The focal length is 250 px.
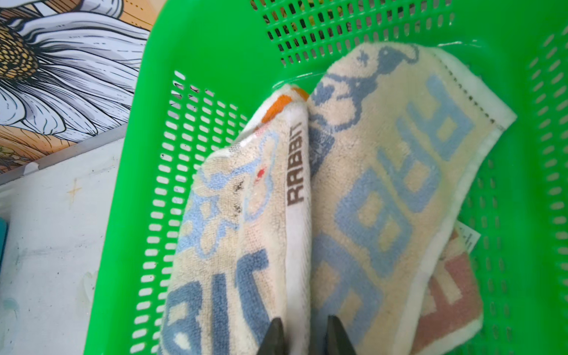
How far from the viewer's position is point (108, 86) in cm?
31.8

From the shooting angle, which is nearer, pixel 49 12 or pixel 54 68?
pixel 49 12

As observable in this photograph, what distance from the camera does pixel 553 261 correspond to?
118 millimetres

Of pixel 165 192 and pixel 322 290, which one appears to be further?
pixel 165 192

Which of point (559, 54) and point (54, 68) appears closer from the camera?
point (559, 54)

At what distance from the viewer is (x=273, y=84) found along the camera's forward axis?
0.763 feet

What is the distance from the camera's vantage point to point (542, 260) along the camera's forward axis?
0.406ft

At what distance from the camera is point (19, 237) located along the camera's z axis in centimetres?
42.2

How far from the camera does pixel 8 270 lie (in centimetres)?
41.7

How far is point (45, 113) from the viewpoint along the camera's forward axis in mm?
368

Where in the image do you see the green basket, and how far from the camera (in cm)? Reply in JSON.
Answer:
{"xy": [224, 10], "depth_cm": 18.4}

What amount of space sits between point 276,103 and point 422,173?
0.325ft

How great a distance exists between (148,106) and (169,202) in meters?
0.060

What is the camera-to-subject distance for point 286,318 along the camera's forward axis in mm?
84

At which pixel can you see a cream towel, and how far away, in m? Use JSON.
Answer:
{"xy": [378, 190], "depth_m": 0.111}

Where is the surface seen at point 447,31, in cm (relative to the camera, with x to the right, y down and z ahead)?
(11.5, -9.5, 16.9)

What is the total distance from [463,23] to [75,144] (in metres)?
0.540

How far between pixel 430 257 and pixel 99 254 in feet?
1.197

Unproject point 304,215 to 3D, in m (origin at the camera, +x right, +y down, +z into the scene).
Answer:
(0.009, 0.014, 0.099)
